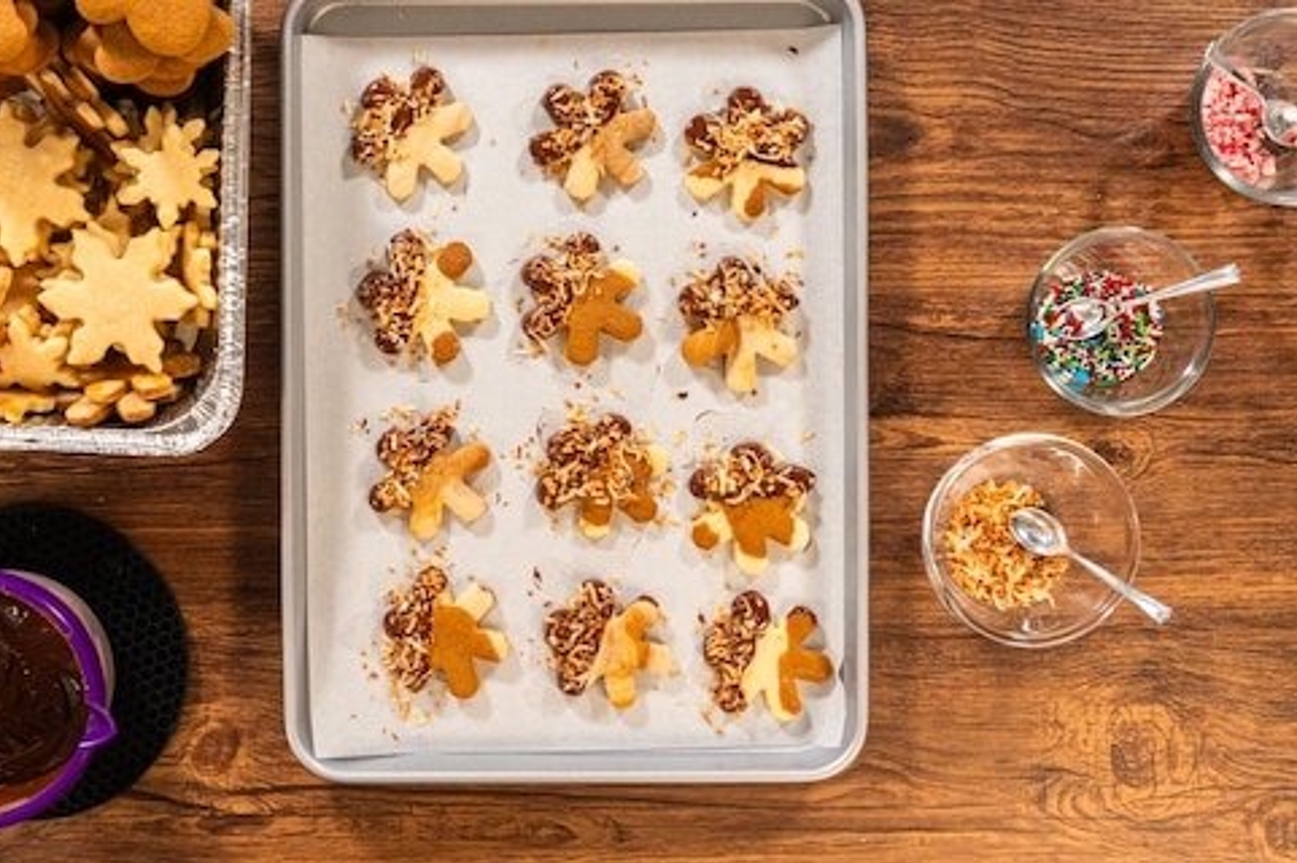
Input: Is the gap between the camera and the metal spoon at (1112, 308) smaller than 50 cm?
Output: No
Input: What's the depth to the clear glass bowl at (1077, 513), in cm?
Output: 109.1 cm
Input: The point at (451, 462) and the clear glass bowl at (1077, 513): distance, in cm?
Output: 35.3 cm
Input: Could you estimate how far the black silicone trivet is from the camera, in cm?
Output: 107.3 cm
